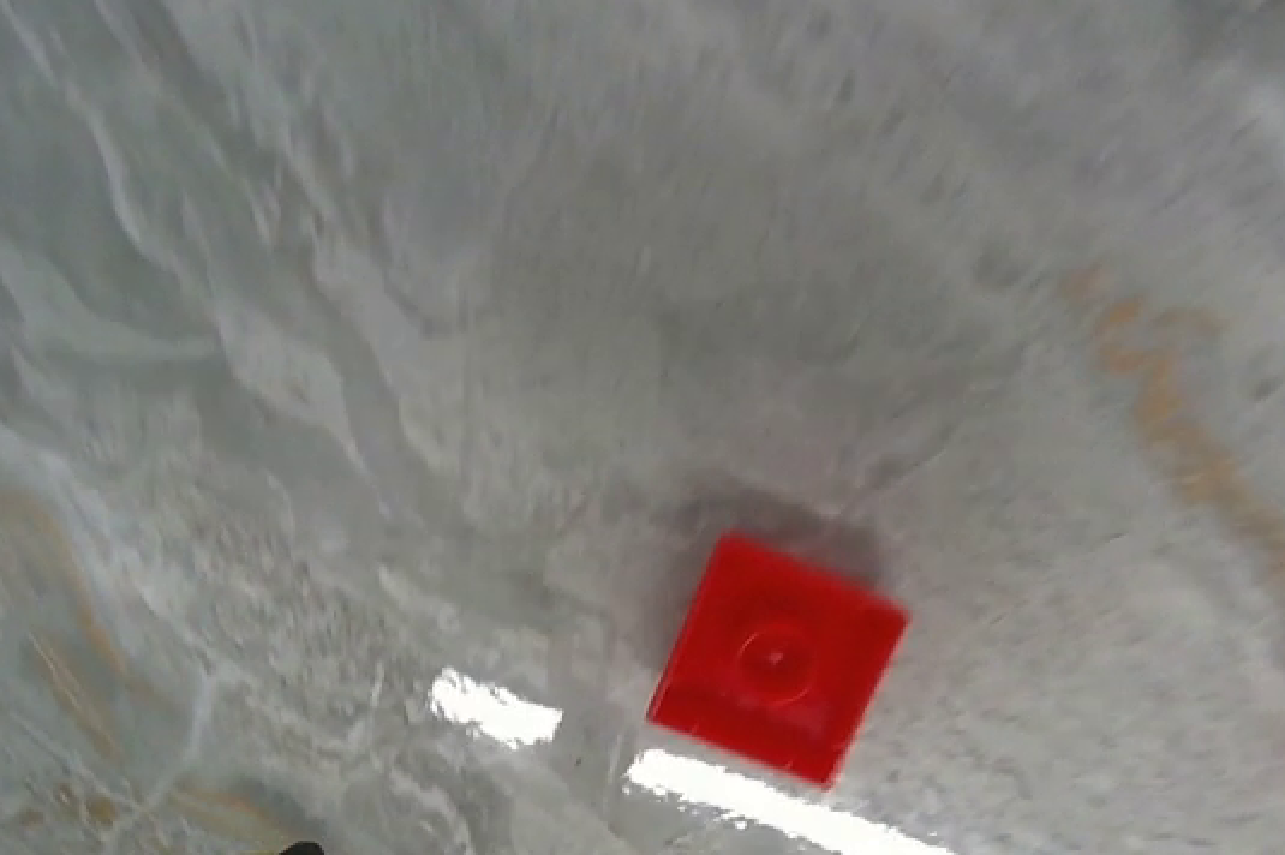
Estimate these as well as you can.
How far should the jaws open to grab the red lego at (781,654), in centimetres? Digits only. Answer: 3.2
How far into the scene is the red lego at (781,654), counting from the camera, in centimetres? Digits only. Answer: 14.9
